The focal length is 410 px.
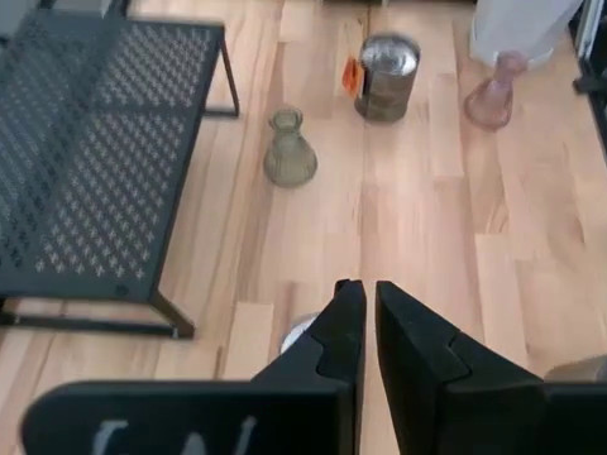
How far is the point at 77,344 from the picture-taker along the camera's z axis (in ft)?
1.462

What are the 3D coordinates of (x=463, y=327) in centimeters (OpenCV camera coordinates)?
(17.7, 11.1, 43.9)

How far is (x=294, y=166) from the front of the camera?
511 millimetres

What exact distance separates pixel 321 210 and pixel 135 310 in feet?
0.786

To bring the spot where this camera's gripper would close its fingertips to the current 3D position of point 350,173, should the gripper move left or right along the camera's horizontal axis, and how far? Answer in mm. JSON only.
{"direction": "right", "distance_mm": 44}

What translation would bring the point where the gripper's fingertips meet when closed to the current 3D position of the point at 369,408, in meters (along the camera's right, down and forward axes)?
(0.049, 0.164, 0.300)

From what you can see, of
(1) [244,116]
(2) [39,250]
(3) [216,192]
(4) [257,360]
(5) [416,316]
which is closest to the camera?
(5) [416,316]

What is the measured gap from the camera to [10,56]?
0.443 m

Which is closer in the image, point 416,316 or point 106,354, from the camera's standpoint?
point 416,316

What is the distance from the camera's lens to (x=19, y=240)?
0.350 meters

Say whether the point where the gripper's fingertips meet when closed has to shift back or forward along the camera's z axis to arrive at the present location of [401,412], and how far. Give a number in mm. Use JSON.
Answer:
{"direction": "back", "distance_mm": 27}

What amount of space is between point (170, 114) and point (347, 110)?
0.869ft

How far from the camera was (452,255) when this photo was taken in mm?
477

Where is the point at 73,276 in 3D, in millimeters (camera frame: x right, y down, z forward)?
(-180, 38, 335)

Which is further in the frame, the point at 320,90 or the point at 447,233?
the point at 320,90

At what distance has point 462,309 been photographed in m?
0.449

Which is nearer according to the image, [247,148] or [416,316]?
[416,316]

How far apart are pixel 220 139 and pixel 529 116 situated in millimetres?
440

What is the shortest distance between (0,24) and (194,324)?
219.3 centimetres

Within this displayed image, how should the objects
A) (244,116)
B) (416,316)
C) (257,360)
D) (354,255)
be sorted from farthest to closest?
1. (244,116)
2. (354,255)
3. (257,360)
4. (416,316)

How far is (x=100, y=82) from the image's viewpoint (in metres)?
0.426

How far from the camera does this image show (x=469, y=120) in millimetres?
567

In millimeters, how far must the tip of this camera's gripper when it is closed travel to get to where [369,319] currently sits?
350

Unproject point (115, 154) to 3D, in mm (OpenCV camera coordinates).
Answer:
(-170, -66, 386)

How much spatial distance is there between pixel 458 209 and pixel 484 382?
1.579 feet

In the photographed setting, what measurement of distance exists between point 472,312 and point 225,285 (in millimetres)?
280

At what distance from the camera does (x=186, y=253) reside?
49.0 centimetres
